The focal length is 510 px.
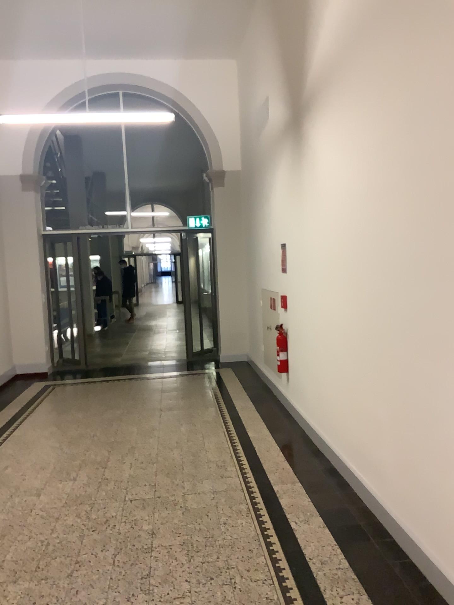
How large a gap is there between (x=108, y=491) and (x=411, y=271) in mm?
2482

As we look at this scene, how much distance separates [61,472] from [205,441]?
120 centimetres

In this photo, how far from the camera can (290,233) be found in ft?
15.6

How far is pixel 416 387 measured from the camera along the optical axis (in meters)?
2.49

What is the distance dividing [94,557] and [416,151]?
8.68 ft

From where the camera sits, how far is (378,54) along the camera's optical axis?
2.71m

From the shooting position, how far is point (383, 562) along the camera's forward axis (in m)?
2.55

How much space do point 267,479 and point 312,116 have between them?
2756mm

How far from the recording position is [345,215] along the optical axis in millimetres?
3369

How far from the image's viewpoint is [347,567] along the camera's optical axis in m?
2.55

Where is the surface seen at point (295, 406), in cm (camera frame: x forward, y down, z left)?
(496, 108, -68)

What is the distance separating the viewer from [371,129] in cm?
284

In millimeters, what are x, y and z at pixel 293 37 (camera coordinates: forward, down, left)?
(4375, -2230, -580)

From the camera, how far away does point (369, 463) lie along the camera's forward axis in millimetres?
3146

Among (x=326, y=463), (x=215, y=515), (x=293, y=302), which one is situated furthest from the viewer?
(x=293, y=302)

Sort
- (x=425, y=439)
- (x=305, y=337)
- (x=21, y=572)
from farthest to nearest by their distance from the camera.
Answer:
(x=305, y=337), (x=21, y=572), (x=425, y=439)

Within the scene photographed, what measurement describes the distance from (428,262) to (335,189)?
53.2 inches

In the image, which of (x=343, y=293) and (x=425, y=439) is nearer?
(x=425, y=439)

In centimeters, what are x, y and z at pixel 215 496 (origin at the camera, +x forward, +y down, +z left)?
(336, 133, 7)

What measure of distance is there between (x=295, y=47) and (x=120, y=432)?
3.75m

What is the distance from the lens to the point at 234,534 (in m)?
2.89
